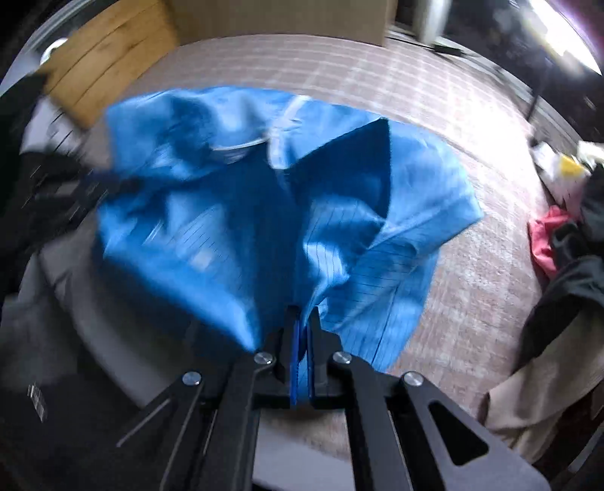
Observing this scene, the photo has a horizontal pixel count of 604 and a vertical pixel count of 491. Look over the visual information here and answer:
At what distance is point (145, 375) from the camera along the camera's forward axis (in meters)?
0.17

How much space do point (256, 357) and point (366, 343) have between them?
0.266 feet

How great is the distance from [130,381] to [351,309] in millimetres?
234

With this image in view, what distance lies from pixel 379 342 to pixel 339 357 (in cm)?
6.8

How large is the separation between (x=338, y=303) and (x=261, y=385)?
0.07 m

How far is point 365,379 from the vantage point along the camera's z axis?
65 mm

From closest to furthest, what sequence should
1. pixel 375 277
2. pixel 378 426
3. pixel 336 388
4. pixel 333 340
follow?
1. pixel 378 426
2. pixel 336 388
3. pixel 333 340
4. pixel 375 277

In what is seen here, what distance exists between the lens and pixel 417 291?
0.14m

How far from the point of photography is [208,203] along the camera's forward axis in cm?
17.0

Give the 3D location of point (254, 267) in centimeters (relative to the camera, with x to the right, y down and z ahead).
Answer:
(-3.3, 1.1, 15.6)

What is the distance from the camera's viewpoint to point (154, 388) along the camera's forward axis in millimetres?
161

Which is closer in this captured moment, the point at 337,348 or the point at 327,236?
the point at 337,348

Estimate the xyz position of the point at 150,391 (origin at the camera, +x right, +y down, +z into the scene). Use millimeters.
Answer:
(-149, 137, 160)

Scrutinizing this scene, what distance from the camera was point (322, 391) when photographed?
0.07 meters

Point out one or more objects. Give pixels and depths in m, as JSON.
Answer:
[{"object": "blue garment", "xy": [234, 212], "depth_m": 0.168}]

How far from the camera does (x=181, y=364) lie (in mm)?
167

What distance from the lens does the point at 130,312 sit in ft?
0.61

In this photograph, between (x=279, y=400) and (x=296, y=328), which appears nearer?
(x=279, y=400)
